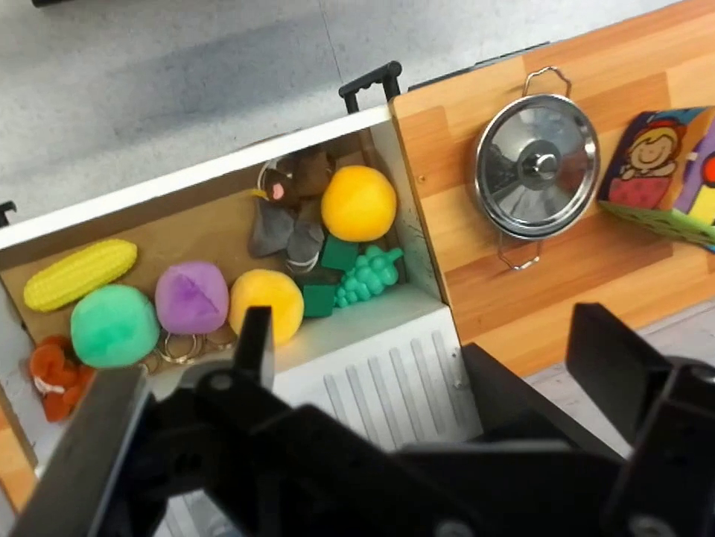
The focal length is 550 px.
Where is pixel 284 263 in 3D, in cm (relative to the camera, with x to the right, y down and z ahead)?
(-6.6, -0.4, 48.4)

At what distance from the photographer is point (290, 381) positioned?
0.12 metres

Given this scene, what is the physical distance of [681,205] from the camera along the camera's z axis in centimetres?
40.6

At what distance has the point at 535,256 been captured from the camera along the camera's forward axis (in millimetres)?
464

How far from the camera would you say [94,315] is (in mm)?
404

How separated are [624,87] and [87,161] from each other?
0.76 meters

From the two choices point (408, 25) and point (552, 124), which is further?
point (408, 25)

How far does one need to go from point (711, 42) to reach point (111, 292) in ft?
1.72

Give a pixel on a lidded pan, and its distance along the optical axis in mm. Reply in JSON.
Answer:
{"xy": [537, 165], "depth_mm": 421}

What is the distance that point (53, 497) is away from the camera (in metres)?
0.08

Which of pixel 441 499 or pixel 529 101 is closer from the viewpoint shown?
pixel 441 499

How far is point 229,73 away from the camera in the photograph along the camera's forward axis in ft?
2.90

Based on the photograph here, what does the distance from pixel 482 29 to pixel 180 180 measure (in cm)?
76.9

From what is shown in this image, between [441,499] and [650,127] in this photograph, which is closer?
[441,499]

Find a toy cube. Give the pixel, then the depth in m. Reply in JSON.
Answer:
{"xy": [702, 175], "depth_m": 0.405}

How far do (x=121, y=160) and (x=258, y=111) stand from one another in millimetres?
235

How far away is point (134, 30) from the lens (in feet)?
2.73

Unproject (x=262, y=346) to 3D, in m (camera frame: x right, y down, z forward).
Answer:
(-0.023, 0.019, 0.130)

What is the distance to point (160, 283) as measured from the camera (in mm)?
429
